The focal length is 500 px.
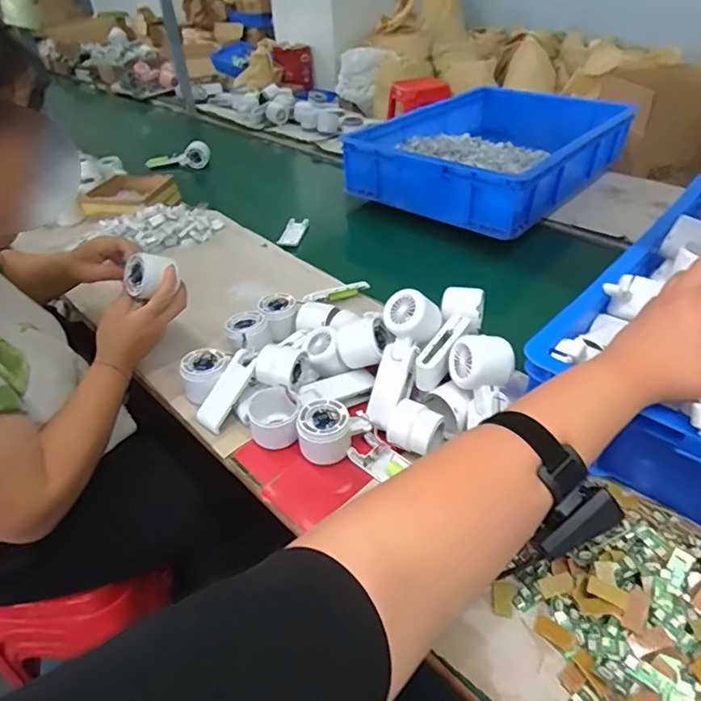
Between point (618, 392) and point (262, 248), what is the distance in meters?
0.71

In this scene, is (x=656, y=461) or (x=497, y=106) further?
(x=497, y=106)

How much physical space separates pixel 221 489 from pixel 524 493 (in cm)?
63.9

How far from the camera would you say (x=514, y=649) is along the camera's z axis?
404mm

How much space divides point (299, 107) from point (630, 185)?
910 millimetres

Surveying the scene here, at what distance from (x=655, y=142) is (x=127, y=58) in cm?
232.0

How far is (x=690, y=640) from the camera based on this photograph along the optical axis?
1.281 feet

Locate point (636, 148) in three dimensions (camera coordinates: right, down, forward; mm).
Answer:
(1376, -972, 2412)

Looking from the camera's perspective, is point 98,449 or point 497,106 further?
point 497,106

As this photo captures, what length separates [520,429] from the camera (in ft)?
1.29

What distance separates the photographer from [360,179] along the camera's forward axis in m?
1.06

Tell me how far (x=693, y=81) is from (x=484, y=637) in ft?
8.76

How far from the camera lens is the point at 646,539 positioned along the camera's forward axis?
43.9cm

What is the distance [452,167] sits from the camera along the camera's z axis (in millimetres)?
894

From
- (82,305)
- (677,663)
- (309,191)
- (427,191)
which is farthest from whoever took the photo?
(309,191)

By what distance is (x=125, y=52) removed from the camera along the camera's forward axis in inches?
70.53

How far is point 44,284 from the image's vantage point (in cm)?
73.3

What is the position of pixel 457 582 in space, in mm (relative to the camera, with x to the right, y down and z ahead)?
(70, 152, 329)

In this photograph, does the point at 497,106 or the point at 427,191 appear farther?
the point at 497,106

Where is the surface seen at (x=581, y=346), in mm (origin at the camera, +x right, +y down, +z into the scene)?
(221, -3, 480)

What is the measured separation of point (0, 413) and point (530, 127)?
129.7cm

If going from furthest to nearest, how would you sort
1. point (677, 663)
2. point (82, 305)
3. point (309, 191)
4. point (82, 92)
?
point (82, 92) → point (309, 191) → point (82, 305) → point (677, 663)

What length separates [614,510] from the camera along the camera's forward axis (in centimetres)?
38.6
